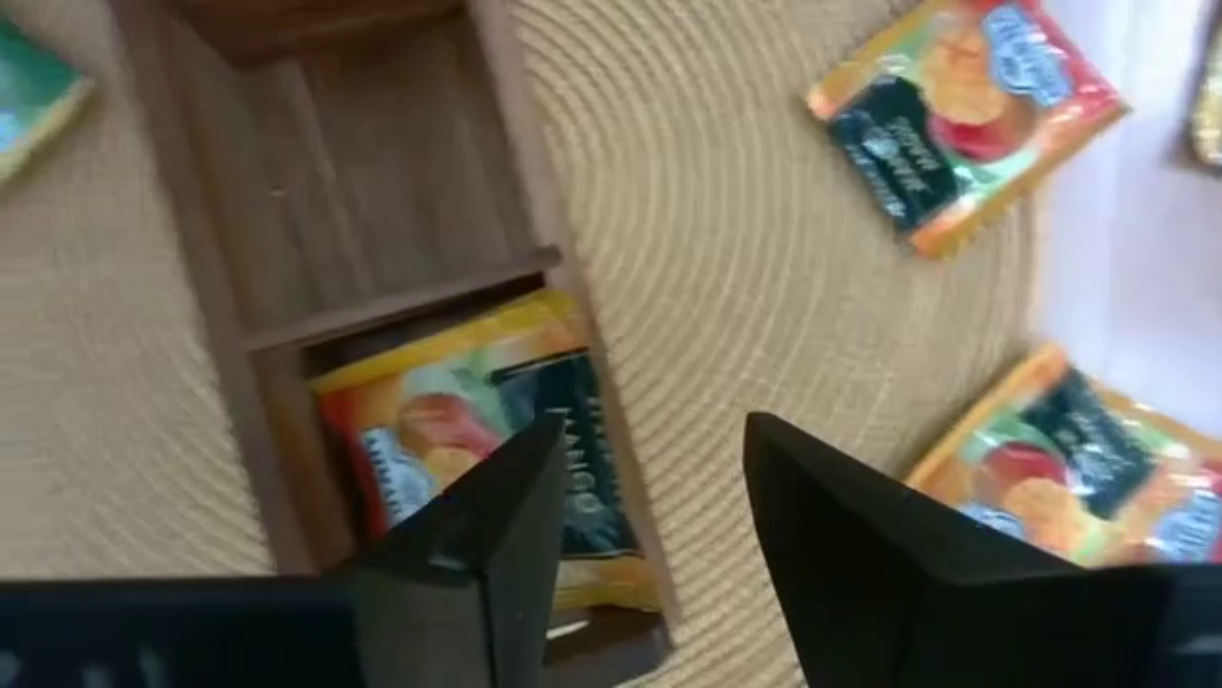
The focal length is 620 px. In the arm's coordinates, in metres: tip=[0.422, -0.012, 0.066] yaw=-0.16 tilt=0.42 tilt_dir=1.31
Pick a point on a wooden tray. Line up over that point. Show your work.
Wooden tray: pixel (354, 155)
Where the gripper would land: (632, 419)
Offset right in the picture ≈ -0.080 m
Offset up in the picture ≈ 0.076 m
Picture right, in the arm's axes = (cos(yaw), sin(yaw)) = (cos(-0.16), sin(-0.16)) = (0.987, -0.159)
Picture up, in the arm's axes = (-sin(yaw), cos(yaw)) = (0.159, 0.987)
Move = offset right · picture right + offset up · picture up = -0.080 · (0.987, -0.159) + 0.076 · (0.159, 0.987) = (-0.067, 0.088) m
New position = tip + move = (0.422, -0.012) + (-0.067, 0.088) = (0.355, 0.076) m
Distance to move = √((-0.067)² + 0.088²) = 0.111 m
Lined up already (within 0.02 m)? 0.111 ≥ 0.02, so no
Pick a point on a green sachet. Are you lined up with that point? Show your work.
Green sachet: pixel (44, 88)
Where the gripper would land: (632, 419)
Offset right in the picture ≈ -0.156 m
Offset up in the picture ≈ 0.088 m
Picture right, in the arm's axes = (cos(yaw), sin(yaw)) = (cos(-0.16), sin(-0.16)) = (0.987, -0.159)
Picture up, in the arm's axes = (-sin(yaw), cos(yaw)) = (0.159, 0.987)
Move = offset right · picture right + offset up · picture up = -0.156 · (0.987, -0.159) + 0.088 · (0.159, 0.987) = (-0.140, 0.112) m
New position = tip + move = (0.422, -0.012) + (-0.140, 0.112) = (0.282, 0.100) m
Distance to move = √((-0.140)² + 0.112²) = 0.179 m
Lined up (within 0.02 m)? 0.179 ≥ 0.02, so no
